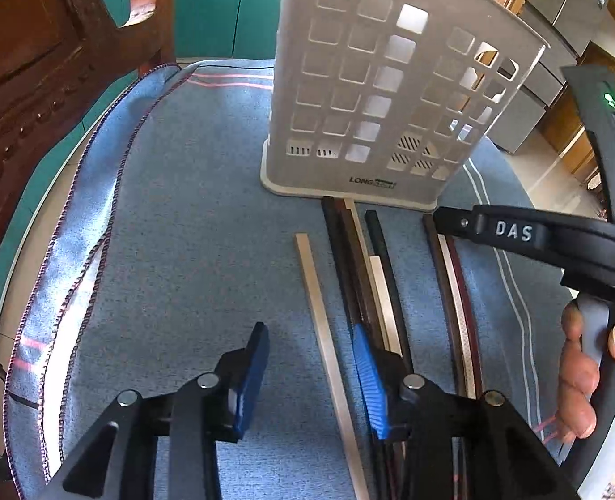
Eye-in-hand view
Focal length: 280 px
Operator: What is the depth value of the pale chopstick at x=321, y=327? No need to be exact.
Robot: 131 mm.
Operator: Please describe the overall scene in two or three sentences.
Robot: Several slender sticks in light and dark tones lie on a blue cloth, in front of a light-coloured plastic basket. Black gripper jaws with blue tips extend into the foreground, and a hand is partly visible at the right. A carved piece of brown wooden furniture appears at the upper left.
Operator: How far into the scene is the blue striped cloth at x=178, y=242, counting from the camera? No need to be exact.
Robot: 137 mm.
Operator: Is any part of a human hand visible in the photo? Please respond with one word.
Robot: Yes
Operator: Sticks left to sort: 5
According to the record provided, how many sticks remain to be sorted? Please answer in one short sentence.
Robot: There are 5 sticks left to sort.
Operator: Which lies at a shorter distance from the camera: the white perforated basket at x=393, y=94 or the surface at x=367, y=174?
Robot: The white perforated basket at x=393, y=94.
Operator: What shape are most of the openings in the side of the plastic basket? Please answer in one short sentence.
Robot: Most of the openings are roughly square with rounded corners.
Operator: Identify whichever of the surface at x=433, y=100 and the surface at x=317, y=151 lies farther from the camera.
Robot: The surface at x=317, y=151.
